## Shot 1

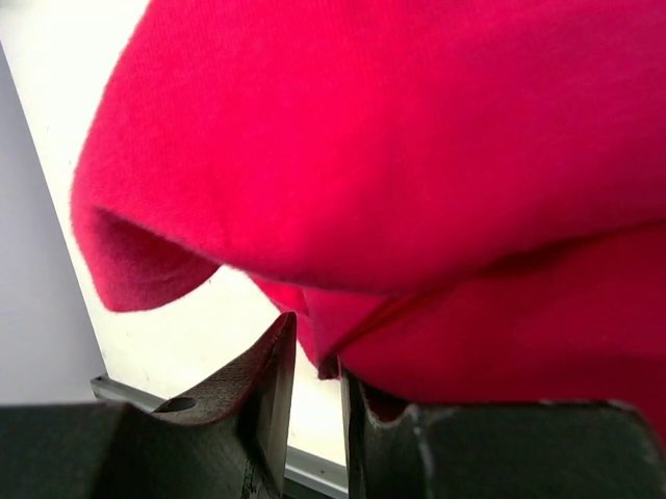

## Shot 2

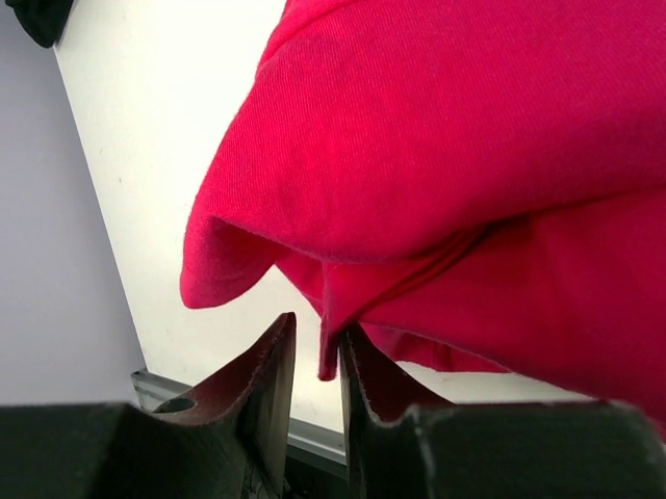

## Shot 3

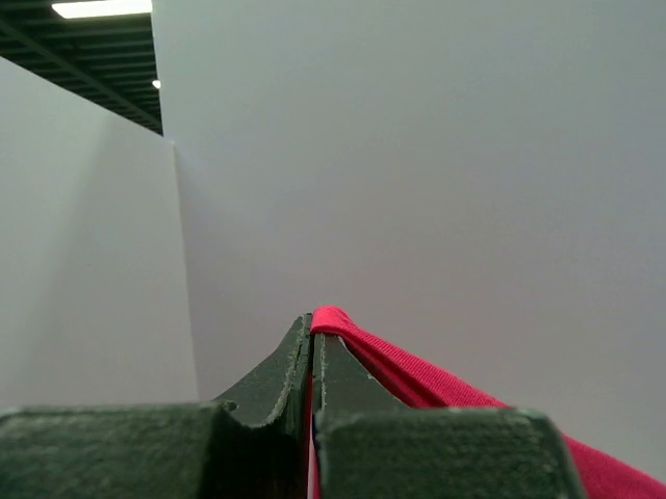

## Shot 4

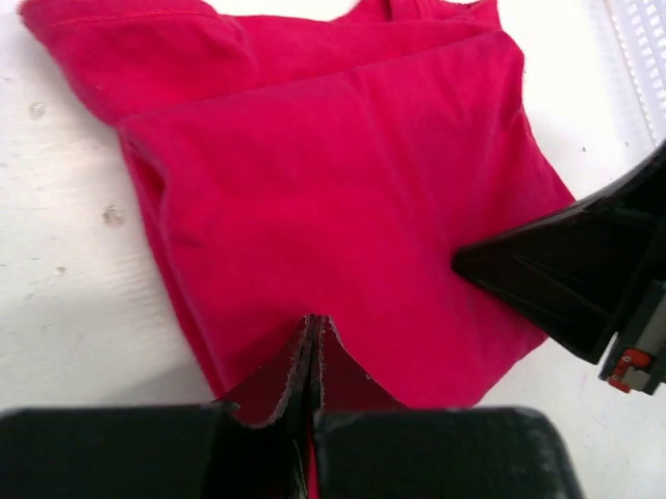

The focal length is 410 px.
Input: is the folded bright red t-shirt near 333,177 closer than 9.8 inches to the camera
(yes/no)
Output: yes
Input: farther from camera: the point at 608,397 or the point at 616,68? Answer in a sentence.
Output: The farther one is the point at 616,68.
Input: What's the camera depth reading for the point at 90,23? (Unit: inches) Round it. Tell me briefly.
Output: Depth: 5 inches.
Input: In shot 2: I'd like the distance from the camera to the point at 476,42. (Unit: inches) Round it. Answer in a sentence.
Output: It's roughly 3 inches from the lens.
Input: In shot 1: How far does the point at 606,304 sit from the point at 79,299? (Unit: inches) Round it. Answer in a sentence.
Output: They're about 21 inches apart.
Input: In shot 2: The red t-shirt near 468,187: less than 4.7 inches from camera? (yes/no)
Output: yes
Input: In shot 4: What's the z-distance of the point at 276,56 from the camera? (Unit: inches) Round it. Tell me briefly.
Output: Roughly 7 inches from the viewpoint.
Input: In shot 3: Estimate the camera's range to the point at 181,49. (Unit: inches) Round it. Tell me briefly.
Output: Approximately 32 inches.
